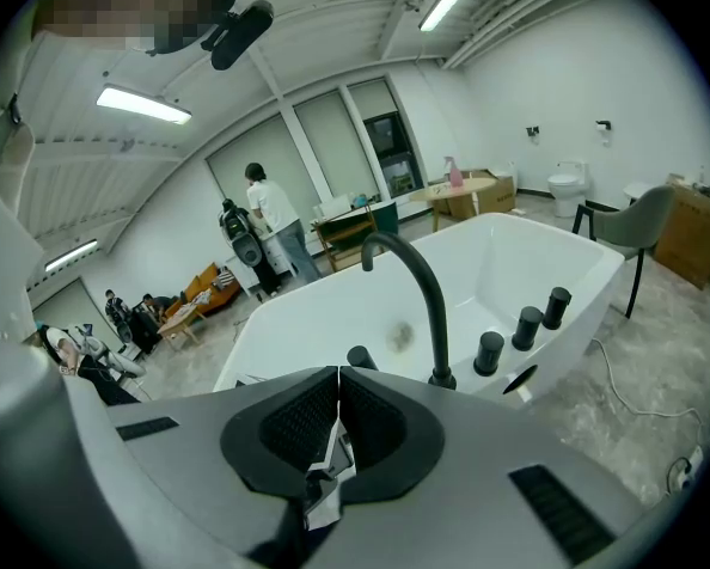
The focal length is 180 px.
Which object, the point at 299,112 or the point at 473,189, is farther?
the point at 299,112

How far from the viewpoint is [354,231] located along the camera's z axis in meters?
2.017

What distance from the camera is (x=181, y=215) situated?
2304 millimetres

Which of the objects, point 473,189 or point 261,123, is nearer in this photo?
point 473,189

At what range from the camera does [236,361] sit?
60.3 centimetres

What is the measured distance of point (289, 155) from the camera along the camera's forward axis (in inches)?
92.20

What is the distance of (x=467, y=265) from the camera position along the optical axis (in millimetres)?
908

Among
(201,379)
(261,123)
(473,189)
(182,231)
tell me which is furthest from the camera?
(182,231)

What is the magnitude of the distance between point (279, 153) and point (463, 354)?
3.283 meters

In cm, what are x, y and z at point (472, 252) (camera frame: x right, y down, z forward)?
(64.0, -16.7, 88.8)

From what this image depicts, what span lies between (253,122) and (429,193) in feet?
9.486

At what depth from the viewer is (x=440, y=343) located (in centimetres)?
24.8

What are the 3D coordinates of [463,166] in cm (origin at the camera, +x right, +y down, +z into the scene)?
(189.6, -200.1, 254.7)

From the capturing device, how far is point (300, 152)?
2.268 meters

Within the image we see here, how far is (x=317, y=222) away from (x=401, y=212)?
1.638 m

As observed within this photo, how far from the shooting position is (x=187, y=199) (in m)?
2.220

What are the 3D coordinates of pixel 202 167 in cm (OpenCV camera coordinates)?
(-249.6, -192.6, 207.5)

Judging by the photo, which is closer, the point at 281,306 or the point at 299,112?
the point at 281,306

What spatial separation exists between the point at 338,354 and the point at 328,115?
128.62 inches

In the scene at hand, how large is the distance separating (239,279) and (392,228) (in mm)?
2455

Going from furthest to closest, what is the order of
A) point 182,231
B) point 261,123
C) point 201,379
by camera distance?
1. point 182,231
2. point 261,123
3. point 201,379

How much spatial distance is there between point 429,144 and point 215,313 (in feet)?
14.969

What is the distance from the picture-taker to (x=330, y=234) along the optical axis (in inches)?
86.01
